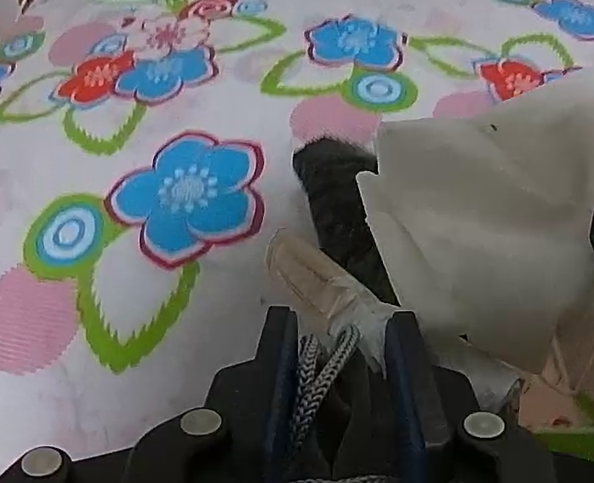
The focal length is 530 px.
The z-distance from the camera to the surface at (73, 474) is 74 mm.
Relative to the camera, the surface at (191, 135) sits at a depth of 297 mm.
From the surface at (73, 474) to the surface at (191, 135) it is 246 mm.
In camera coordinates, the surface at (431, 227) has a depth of 133 mm.
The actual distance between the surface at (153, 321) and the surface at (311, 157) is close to 97 mm.
